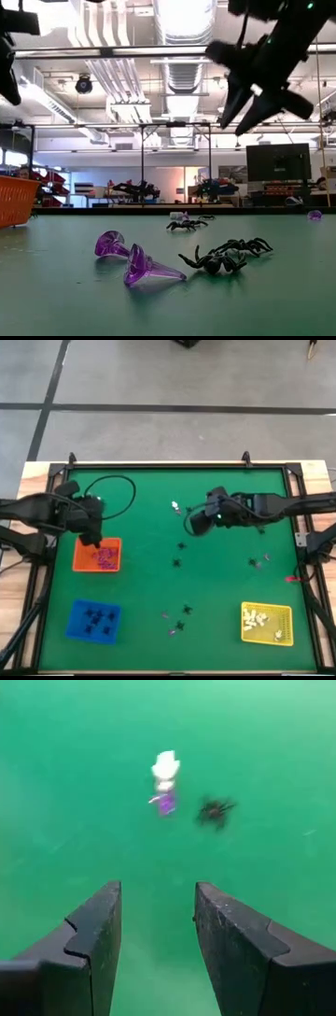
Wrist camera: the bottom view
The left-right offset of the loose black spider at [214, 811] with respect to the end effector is 54 mm right.
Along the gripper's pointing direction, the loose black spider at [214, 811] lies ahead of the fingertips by 152 mm.
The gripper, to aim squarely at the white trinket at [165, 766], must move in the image up.
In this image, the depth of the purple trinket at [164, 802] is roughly 268 mm.
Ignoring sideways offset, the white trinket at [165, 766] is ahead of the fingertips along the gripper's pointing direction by 183 mm.
